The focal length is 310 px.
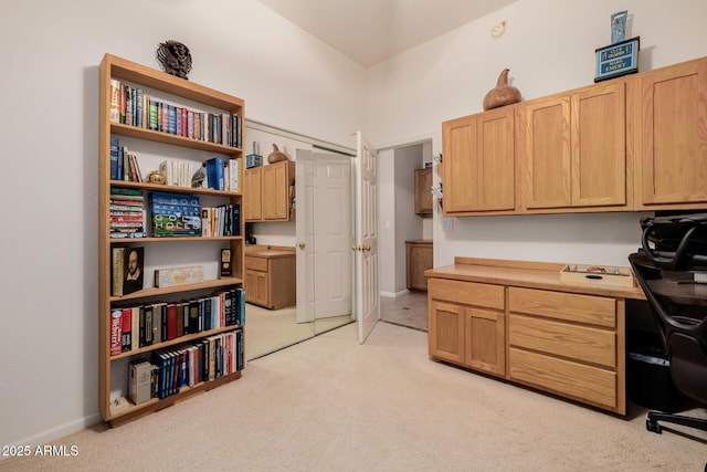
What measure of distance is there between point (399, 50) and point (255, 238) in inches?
110

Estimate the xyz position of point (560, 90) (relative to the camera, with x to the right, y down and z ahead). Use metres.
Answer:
(1.73, -1.22, 2.58)

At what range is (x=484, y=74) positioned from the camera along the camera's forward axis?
118 inches

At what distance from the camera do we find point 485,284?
2330 mm

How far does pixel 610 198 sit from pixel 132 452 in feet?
10.7

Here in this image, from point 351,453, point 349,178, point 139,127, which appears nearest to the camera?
point 351,453

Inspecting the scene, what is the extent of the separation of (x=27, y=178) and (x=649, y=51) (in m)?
4.07

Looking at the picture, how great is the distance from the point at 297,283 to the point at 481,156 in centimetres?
242

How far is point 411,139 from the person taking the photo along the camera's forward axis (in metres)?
3.59

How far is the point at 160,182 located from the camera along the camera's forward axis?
6.64 ft

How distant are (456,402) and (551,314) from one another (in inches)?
33.6

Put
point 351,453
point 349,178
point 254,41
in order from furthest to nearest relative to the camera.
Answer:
point 349,178
point 254,41
point 351,453

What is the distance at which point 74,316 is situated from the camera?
1.82 metres

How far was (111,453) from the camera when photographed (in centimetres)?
160

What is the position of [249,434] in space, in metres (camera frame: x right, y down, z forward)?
(-0.59, 1.11, 1.73)

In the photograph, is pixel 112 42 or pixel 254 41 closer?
pixel 112 42

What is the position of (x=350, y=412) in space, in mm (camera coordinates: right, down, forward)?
(-17, 1102, 1926)

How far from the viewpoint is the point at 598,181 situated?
2168 millimetres

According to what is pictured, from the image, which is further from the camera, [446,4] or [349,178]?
[349,178]

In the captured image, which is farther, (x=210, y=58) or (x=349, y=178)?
(x=349, y=178)

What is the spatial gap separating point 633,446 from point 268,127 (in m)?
3.37

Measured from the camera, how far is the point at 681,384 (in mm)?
1212

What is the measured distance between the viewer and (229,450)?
161cm
